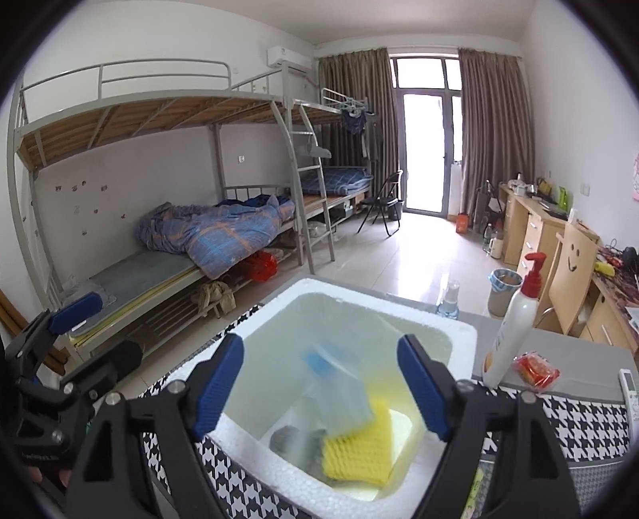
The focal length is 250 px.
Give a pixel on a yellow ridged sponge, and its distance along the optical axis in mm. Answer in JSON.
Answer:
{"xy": [359, 451], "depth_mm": 161}

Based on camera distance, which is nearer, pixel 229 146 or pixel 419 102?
pixel 229 146

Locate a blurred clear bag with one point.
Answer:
(335, 383)

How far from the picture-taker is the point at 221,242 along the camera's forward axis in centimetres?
127.2

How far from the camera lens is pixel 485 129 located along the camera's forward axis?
232.3cm

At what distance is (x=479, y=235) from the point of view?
272.6 centimetres

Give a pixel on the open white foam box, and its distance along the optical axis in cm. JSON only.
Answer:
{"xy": [459, 339], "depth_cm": 15.8}

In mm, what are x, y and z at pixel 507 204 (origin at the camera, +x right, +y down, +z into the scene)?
(2110, -763, 2085)

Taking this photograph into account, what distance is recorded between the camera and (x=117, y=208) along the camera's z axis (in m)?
1.438

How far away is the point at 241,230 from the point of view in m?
1.378

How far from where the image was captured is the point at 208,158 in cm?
213.6

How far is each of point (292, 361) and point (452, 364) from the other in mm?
147

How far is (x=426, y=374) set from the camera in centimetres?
7.7

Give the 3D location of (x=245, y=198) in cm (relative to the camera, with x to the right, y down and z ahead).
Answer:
(-81.4, -80.8, 251.7)

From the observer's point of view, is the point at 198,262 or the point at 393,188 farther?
the point at 393,188

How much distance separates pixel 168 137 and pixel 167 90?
1.097 m

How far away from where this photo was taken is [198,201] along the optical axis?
2.175 metres

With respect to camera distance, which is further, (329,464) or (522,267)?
(522,267)

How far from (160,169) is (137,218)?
0.492m

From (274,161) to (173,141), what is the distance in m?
1.489
